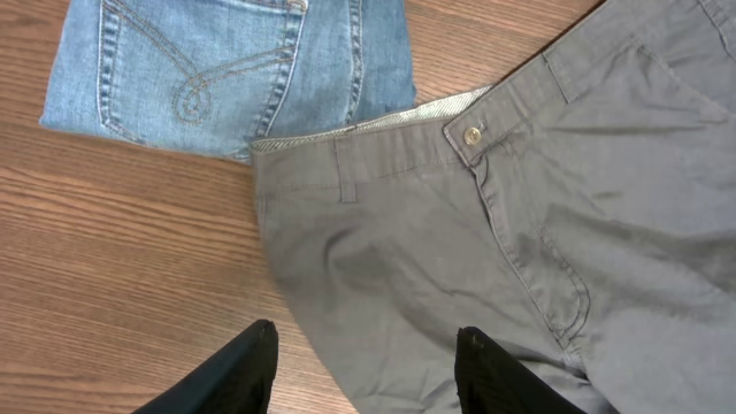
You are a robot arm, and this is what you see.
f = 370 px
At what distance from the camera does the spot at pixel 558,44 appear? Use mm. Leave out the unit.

322

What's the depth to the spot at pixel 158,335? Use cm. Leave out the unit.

32.1

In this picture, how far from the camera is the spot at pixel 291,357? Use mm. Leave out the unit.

329

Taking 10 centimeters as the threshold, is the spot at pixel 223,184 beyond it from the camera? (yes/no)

yes

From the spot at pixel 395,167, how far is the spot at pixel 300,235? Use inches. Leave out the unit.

3.9

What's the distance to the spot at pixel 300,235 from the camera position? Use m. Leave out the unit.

0.318

